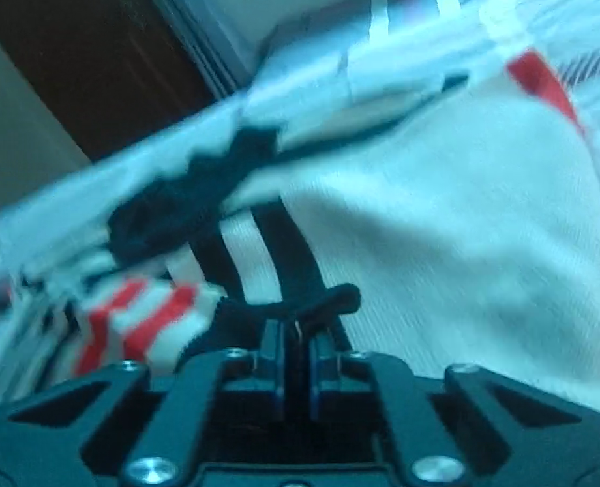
**Pixel (200, 301) is how far from the camera? [centimetres]**
21.9 cm.

**Determine the distance from pixel (11, 274) to pixel (200, 301). [centimetres]**
33.2 cm.

**Pixel (226, 90) and pixel (11, 274): which is further from the camera?**
Pixel (226, 90).

**What's the range from the camera to pixel (338, 186)? [centimetres]**
21.5 cm.

**Not the pixel distance, the real one: how far is pixel (507, 76) from pixel (338, 186)? [centimetres]**
10.2 cm.

